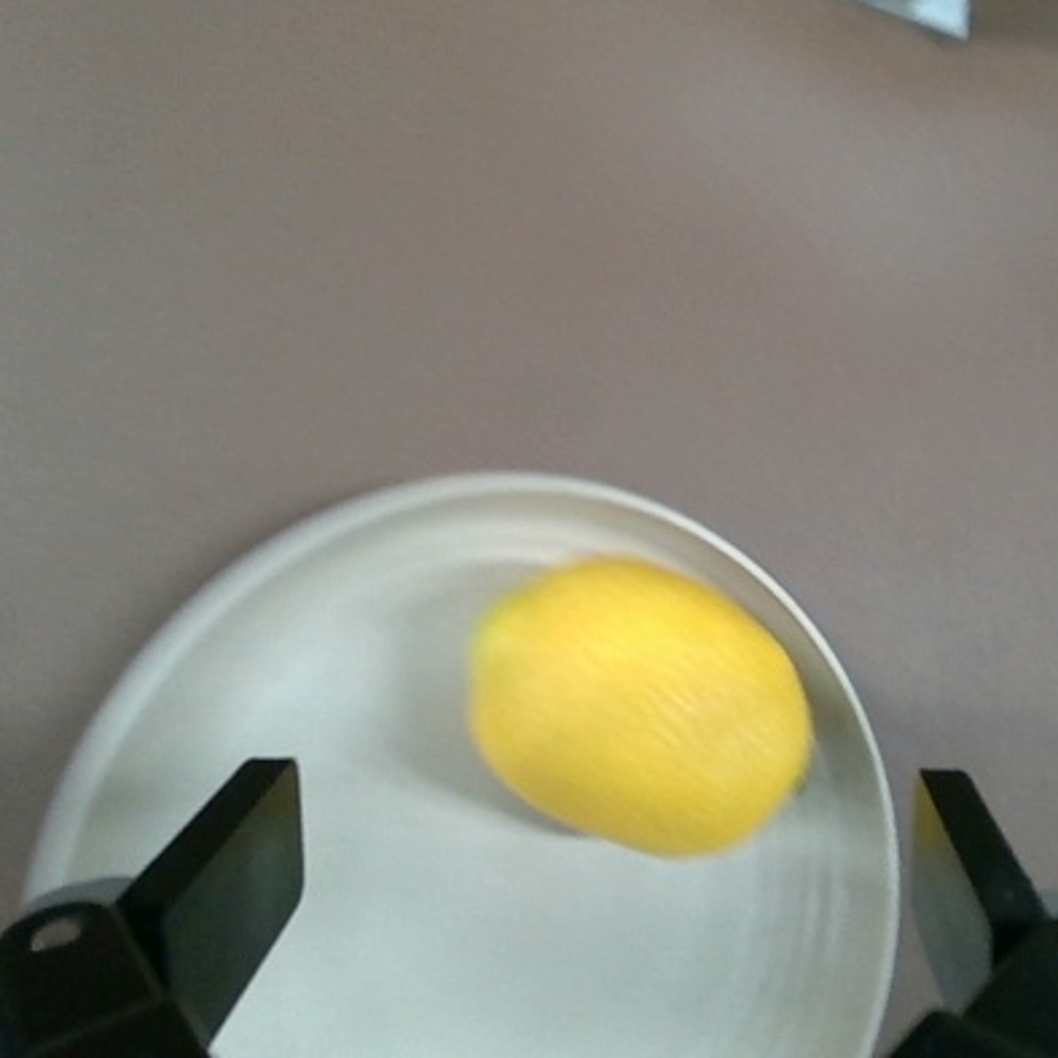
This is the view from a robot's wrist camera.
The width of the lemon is 3.0 inches.
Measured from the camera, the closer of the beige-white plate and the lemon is the lemon.
